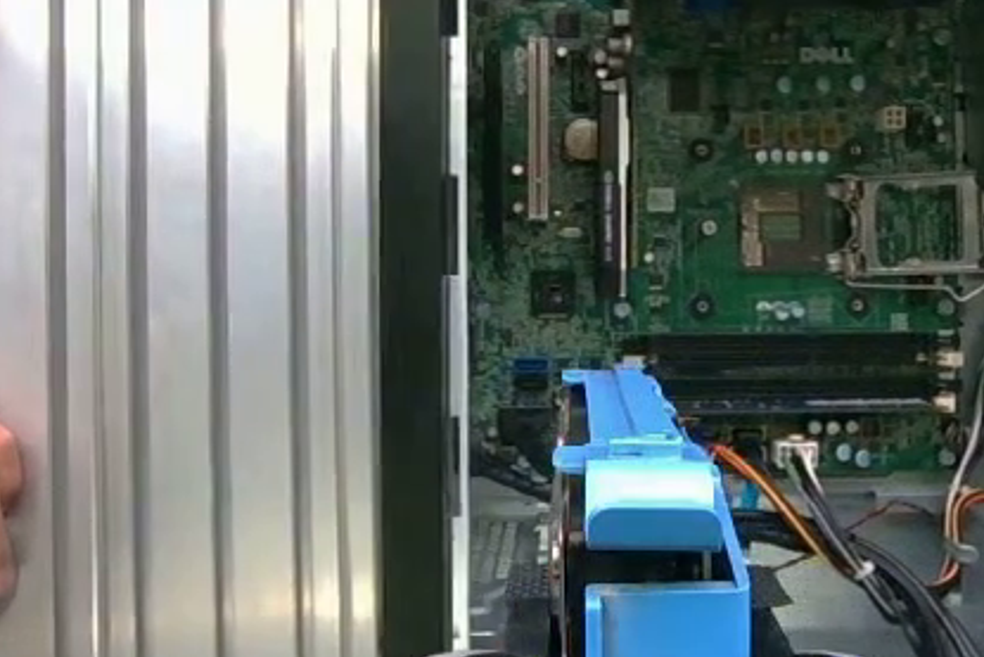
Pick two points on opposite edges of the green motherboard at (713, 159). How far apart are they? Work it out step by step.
True span ≈ 20.1 cm
Opposite edges: (697, 426), (723, 5)
Span in the image = sqrt((723 - 697)^2 + (426 - 5)^2) = 422 px
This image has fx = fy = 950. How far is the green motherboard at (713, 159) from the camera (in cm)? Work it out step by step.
Depth = focal length * true span / span in the image = 950 * 20.1 / 422 = 45.2 cm
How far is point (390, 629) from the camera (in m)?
0.289
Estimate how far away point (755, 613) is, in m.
0.132
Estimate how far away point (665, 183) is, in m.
0.452
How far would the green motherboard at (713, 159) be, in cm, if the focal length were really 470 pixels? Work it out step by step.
Depth = focal length * true span / span in the image = 470 * 20.1 / 422 = 22.4 cm
